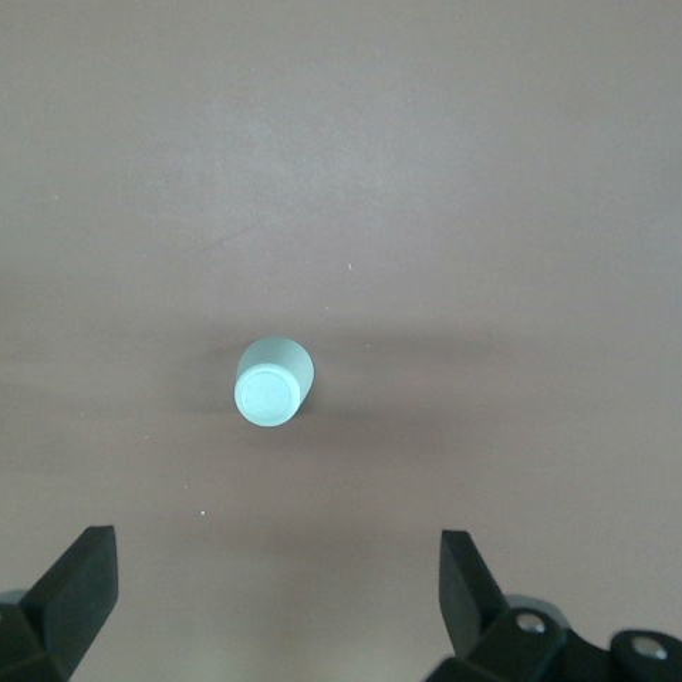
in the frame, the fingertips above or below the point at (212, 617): above
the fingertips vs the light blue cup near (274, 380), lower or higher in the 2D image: lower
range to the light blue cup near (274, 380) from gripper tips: 303 millimeters
